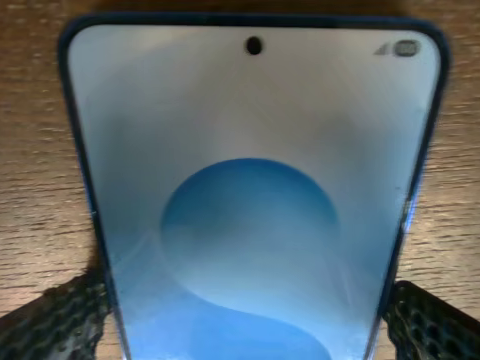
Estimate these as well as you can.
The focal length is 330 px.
The range from the camera to the phone seen at column 254, row 118 is 6.6 centimetres.
Lining the jaws up with the phone seen at column 254, row 118 requires a translation of 0.1 centimetres to the right and 5.5 centimetres up.
